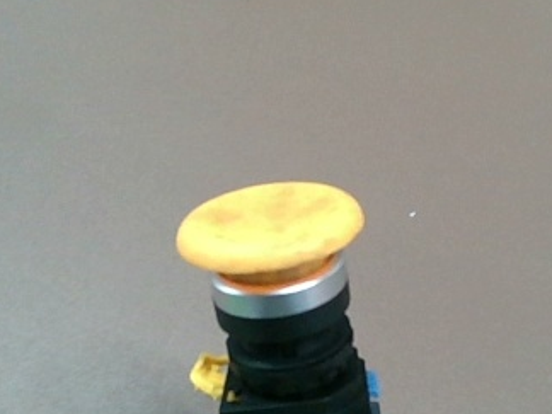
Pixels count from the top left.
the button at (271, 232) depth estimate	12.6 cm
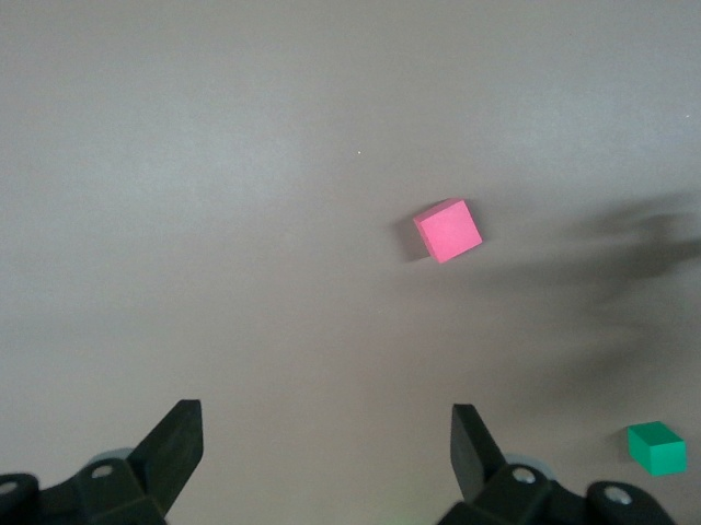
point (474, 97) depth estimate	54.6 cm
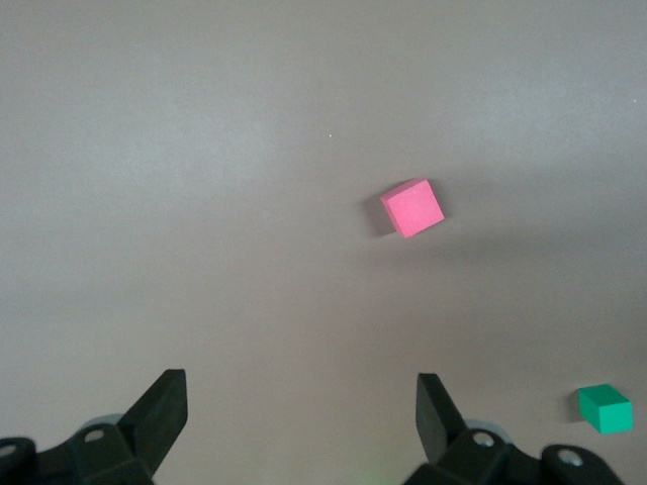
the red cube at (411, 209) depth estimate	52.0 cm
